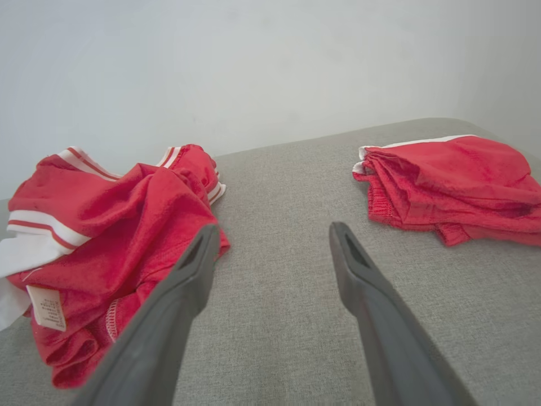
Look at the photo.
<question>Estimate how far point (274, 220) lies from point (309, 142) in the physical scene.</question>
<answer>8.7 inches</answer>
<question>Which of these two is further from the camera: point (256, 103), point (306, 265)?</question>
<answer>point (256, 103)</answer>
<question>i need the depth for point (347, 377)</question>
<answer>6.4 inches</answer>
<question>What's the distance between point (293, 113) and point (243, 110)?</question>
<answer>4.3 inches</answer>
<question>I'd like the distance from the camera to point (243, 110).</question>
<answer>23.8 inches</answer>
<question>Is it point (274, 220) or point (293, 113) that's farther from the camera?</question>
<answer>point (293, 113)</answer>
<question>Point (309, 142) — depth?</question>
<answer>18.3 inches</answer>
